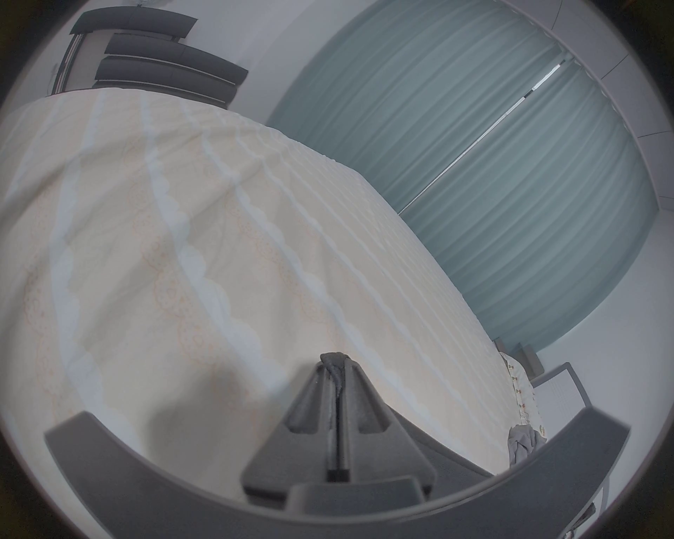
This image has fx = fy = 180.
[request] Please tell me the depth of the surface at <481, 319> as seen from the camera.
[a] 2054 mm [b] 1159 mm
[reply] [b]
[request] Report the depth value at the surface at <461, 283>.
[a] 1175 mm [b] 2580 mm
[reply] [a]
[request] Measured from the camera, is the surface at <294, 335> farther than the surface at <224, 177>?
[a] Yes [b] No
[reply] [b]
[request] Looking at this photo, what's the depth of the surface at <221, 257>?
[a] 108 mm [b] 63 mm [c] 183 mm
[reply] [a]
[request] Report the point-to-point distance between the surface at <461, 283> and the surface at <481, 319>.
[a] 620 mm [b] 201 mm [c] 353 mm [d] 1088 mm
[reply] [c]
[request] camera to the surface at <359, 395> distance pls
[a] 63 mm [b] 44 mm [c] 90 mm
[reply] [a]
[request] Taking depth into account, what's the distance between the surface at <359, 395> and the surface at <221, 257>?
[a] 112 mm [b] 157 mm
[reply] [a]
